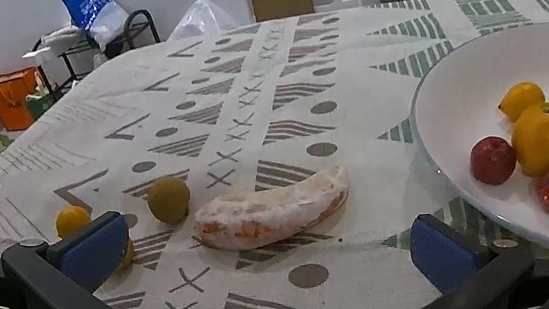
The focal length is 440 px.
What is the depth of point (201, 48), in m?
0.511
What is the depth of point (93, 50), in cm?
202.5
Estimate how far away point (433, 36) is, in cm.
37.4
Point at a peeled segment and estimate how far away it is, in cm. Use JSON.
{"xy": [236, 220], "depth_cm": 22.0}
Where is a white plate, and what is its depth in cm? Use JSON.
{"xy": [455, 103], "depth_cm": 24.5}
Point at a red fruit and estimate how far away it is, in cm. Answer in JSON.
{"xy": [491, 156], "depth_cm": 19.9}
